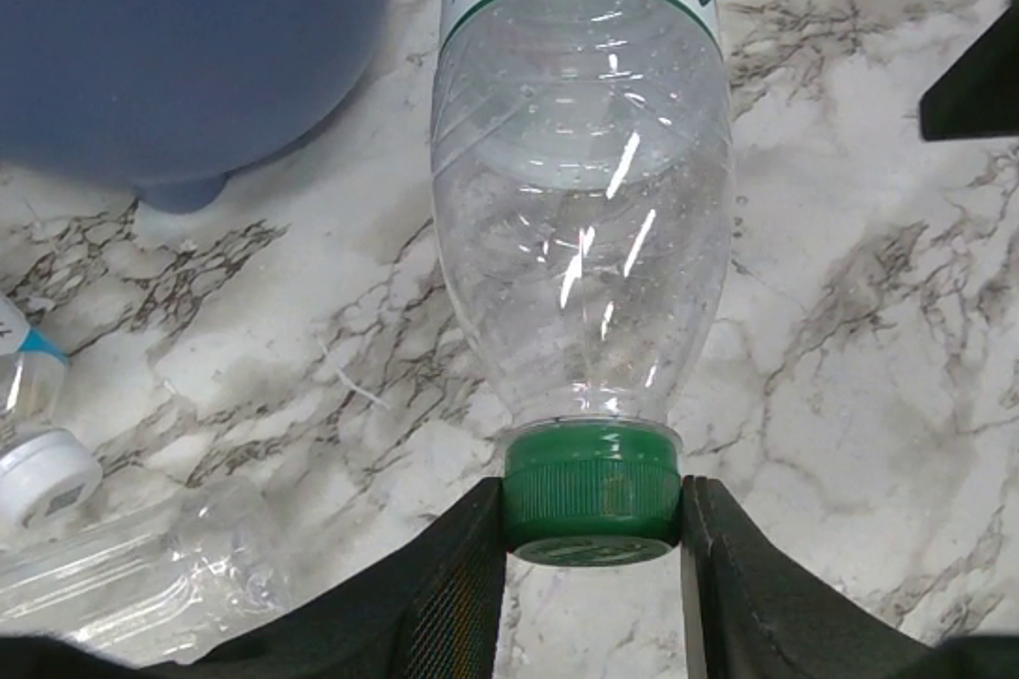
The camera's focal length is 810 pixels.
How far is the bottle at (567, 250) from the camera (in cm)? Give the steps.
True size ~ 5.3 cm
Endpoints: (440, 250), (728, 250)
Size in the image = 728 - 440 = 288 px
Depth = focal length * true size / size in the image = 810 * 5.3 / 288 = 14.9 cm
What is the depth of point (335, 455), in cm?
31.4
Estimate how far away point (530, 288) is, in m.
0.137
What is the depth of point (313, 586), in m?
0.299
